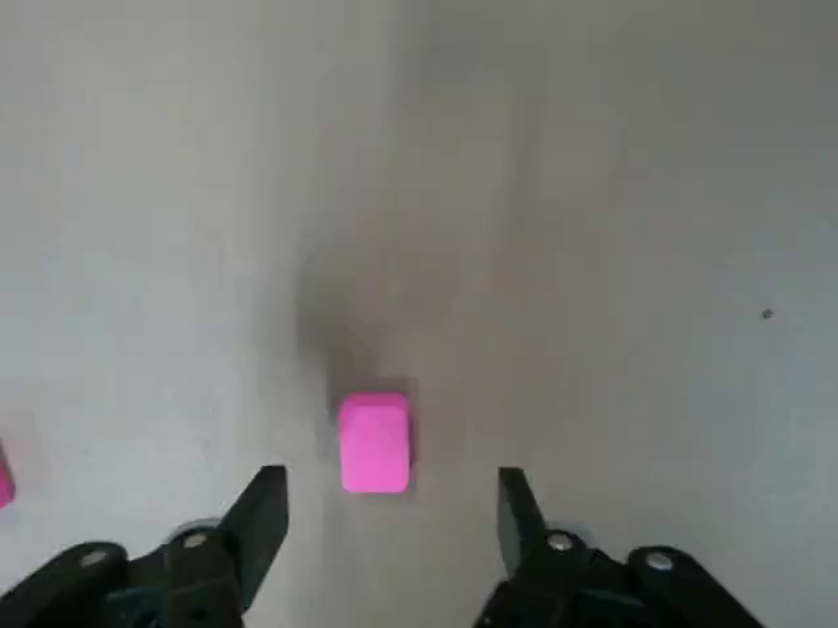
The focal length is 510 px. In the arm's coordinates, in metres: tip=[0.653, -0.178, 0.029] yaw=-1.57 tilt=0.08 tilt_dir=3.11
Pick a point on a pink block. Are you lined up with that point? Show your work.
Pink block: at (373, 419)
Going straight down, the gripper lands at: (398, 457)
Error right in the image ≈ -0.008 m
Error up in the image ≈ 0.013 m
Image right, in the arm's axes = (cos(yaw), sin(yaw)) = (cos(-1.57), sin(-1.57)) = (0.001, -1.000)
Image up, in the arm's axes = (-sin(yaw), cos(yaw)) = (1.000, 0.001)
Move = error right × image right + error up × image up = -0.008 × (0.001, -1.000) + 0.013 × (1.000, 0.001) = (0.013, 0.008) m
Target = tip + move = (0.653, -0.178) + (0.013, 0.008) = (0.666, -0.170) m
Distance to move = √(0.013² + 0.008²) = 0.015 m
Lined up (within 0.02 m)? 0.015 < 0.02, so yes
